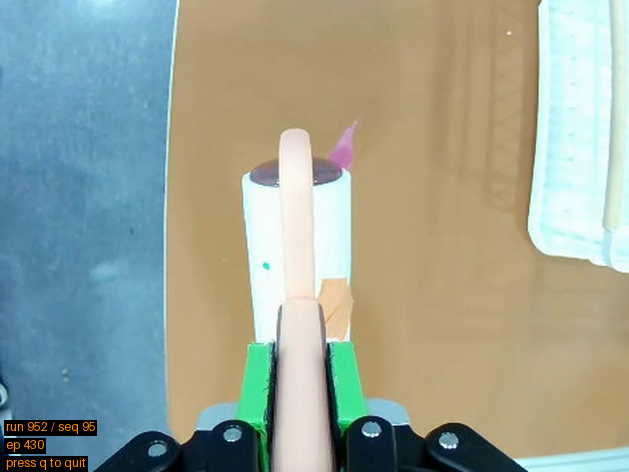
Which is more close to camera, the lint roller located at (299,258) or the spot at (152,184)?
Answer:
The lint roller located at (299,258).
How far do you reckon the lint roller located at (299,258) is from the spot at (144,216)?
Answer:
118.2 centimetres.
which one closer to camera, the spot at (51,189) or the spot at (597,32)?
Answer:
The spot at (597,32).
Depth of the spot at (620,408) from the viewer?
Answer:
51.3 centimetres.
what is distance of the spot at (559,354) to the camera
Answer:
49.9 centimetres.
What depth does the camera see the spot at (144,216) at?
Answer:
124.4 centimetres.
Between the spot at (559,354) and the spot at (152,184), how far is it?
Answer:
106.1 centimetres.
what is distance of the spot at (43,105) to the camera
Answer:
119.3 centimetres.
